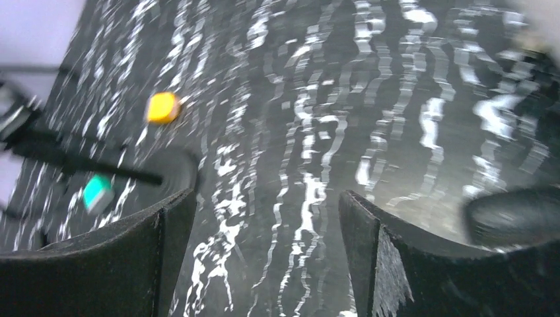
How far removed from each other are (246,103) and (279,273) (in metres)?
0.224

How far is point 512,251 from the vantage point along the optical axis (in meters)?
0.043

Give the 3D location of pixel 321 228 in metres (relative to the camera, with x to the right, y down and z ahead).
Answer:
(0.044, 0.072, 0.306)

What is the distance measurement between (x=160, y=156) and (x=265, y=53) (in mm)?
223

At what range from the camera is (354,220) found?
120 mm

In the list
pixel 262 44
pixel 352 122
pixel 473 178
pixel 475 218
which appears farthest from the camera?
pixel 262 44

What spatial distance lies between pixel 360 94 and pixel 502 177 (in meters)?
0.158

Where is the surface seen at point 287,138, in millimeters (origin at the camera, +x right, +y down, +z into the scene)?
(9, -28, 354)

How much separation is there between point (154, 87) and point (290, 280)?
39.7 cm

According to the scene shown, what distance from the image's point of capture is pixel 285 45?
393 millimetres

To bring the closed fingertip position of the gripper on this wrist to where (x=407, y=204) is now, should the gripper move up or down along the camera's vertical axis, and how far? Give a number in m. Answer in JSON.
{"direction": "down", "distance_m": 0.024}

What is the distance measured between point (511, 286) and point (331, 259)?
0.262 metres

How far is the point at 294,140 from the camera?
348mm

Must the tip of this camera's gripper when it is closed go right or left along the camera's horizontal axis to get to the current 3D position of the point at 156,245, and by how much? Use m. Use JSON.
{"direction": "left", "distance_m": 0.036}

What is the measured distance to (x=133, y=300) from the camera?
8.6 cm

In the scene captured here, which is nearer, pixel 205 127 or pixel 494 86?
pixel 494 86

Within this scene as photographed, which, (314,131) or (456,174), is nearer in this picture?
(456,174)

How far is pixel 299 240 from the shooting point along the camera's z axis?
31.4 centimetres

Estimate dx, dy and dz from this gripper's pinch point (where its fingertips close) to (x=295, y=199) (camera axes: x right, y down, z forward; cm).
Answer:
(2.5, 2.5, 17.9)

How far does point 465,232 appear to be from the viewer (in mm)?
249

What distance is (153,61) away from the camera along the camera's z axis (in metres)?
0.521

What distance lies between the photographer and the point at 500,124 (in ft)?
0.845

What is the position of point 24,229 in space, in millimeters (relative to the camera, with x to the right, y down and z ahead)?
(-518, 137, 572)

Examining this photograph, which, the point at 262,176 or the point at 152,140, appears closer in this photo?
the point at 262,176

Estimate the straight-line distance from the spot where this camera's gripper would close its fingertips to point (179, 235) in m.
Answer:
0.046

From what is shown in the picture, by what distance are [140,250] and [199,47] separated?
0.450m

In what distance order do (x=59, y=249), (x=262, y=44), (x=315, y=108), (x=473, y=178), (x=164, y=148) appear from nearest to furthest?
(x=59, y=249), (x=473, y=178), (x=315, y=108), (x=262, y=44), (x=164, y=148)
